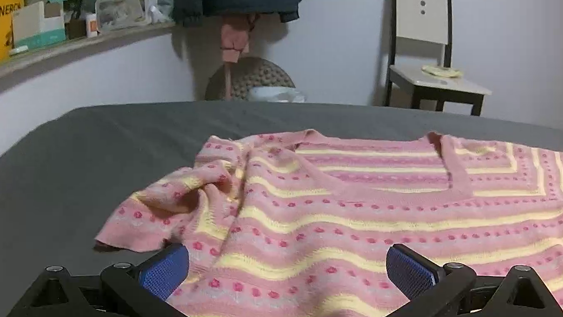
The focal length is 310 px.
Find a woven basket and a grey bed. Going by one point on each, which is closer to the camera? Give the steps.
Woven basket: pixel (253, 82), depth ≈ 158.7 cm
Grey bed: pixel (78, 166), depth ≈ 36.5 cm
Depths: 36.5 < 158.7
Closer to the camera: grey bed
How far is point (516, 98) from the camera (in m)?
1.658
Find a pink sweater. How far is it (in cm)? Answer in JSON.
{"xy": [370, 216], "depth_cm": 28.1}
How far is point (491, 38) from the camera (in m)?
1.500
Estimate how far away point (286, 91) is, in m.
1.483
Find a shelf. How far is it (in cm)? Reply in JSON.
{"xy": [57, 49], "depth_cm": 48.9}
